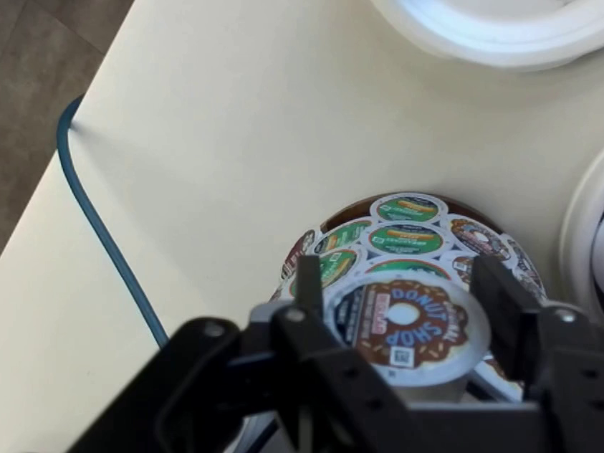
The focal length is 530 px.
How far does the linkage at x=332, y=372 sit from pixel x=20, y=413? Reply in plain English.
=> It's about 56.4cm.
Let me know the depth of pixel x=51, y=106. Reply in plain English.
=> I'd say 142.7cm.
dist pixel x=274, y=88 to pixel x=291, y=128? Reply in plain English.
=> It's about 3.2cm.
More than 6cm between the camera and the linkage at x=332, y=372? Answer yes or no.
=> yes
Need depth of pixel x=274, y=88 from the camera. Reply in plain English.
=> The camera is 39.8cm from pixel x=274, y=88.
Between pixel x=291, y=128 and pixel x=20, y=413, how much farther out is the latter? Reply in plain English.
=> The gap is 14.0cm.
